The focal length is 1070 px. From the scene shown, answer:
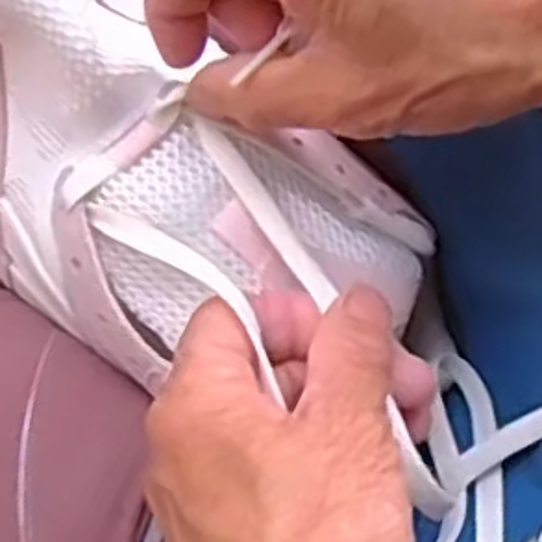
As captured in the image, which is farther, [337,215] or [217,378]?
[337,215]

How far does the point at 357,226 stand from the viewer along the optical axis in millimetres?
335

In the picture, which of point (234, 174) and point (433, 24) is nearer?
point (433, 24)

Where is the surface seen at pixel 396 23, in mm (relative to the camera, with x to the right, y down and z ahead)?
(30, -60, 256)

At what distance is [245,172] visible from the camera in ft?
1.05

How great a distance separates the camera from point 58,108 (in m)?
0.32

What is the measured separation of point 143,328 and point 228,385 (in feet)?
0.20

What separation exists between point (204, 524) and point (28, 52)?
151 millimetres

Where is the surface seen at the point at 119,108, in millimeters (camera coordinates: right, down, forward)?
(-45, -48, 313)

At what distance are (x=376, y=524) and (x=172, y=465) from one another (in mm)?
52

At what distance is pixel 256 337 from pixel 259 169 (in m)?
0.06

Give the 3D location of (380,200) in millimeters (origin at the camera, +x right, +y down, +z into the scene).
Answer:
(35, -23, 345)

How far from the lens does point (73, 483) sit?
1.003ft

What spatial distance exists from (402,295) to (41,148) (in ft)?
0.40

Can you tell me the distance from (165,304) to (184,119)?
5.6 cm

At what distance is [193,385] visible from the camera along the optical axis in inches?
10.61

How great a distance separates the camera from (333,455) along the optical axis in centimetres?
24.8

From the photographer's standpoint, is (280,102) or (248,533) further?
(280,102)

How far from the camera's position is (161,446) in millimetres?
262

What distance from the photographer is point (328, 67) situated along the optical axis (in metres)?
0.27

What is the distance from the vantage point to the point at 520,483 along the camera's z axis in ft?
1.12

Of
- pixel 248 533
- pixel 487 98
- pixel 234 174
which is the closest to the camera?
pixel 248 533

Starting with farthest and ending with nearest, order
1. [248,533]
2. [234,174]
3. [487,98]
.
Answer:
1. [234,174]
2. [487,98]
3. [248,533]
